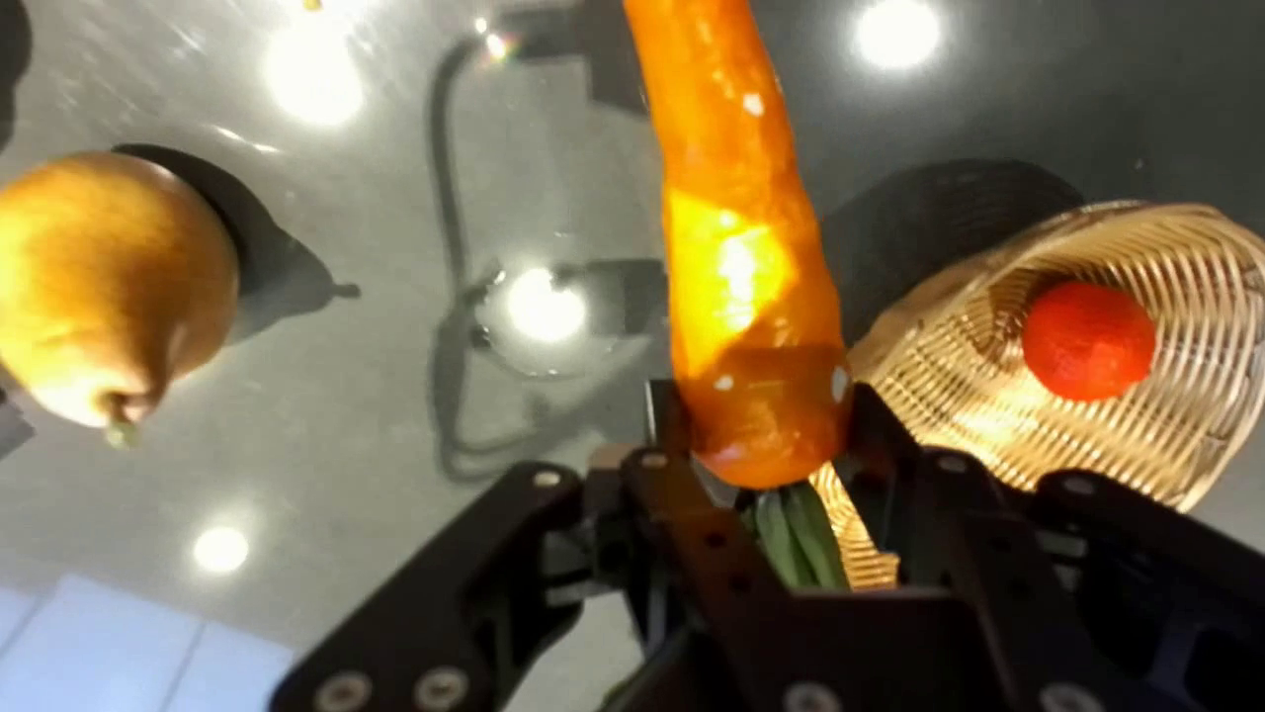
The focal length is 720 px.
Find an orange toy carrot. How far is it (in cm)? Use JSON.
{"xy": [736, 227], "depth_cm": 14.3}
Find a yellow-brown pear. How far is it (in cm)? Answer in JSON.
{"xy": [110, 277], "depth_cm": 18.0}
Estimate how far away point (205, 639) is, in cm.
32.6
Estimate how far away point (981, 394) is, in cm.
31.9
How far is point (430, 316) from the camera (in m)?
0.271
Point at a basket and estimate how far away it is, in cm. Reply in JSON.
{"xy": [1211, 426], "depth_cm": 28.6}
